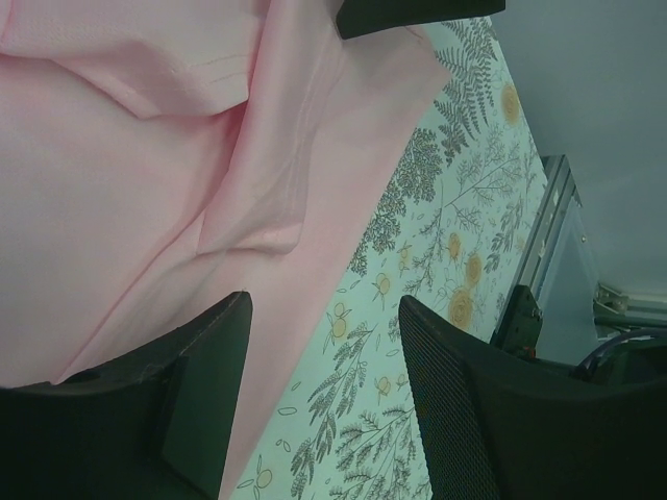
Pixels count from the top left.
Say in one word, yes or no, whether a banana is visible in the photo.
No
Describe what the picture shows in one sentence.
Black gripper fingers are above a pale pink piece of fabric with some folds, lying on a light surface patterned with leaves and flowers, while another dark gripper part reaches in at the top.
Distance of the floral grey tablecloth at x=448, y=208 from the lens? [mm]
326
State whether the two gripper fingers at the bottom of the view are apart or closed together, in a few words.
Apart, with a gap between
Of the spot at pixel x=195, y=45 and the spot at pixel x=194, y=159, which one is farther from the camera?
spot at pixel x=194, y=159
